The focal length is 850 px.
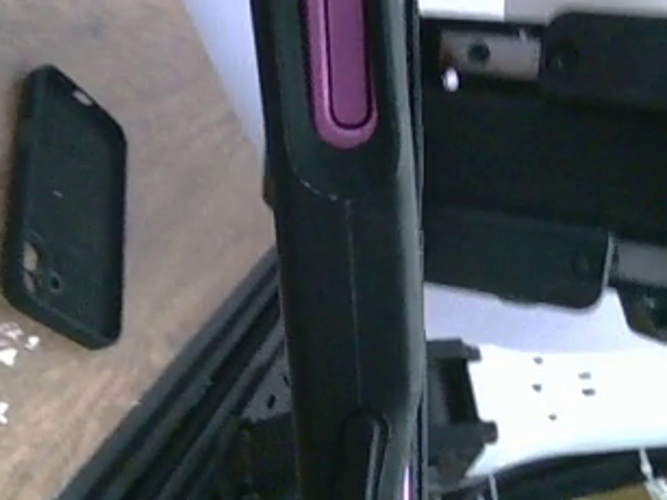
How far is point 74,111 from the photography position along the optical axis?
1.581 ft

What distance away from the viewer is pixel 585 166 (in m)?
0.196

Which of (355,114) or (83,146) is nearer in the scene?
(355,114)

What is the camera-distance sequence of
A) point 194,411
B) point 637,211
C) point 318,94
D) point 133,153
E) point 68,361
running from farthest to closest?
point 133,153 > point 194,411 > point 68,361 > point 637,211 > point 318,94

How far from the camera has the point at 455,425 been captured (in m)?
0.447

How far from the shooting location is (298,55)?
6.6 cm

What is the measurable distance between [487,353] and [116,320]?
20.5cm

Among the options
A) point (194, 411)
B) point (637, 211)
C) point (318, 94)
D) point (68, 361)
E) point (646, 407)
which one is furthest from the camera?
point (194, 411)

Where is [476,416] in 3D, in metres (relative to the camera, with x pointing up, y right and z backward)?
(-0.089, 0.077, -0.451)

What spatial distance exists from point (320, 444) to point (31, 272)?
0.364m

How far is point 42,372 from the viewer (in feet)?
1.310

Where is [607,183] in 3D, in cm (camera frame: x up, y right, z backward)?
(1.5, 6.3, -19.5)

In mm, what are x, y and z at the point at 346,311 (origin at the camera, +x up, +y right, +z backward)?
(-5, 1, -71)

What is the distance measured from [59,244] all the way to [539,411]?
267mm

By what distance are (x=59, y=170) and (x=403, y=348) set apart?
1.348 feet

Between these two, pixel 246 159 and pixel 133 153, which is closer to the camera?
pixel 133 153

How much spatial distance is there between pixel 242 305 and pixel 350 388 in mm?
546

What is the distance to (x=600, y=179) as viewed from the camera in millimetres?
195

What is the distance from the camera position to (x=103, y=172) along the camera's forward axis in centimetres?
49.1

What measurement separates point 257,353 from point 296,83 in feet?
1.765

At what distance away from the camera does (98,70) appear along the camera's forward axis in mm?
540

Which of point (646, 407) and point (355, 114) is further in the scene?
point (646, 407)

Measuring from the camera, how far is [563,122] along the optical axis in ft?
0.642
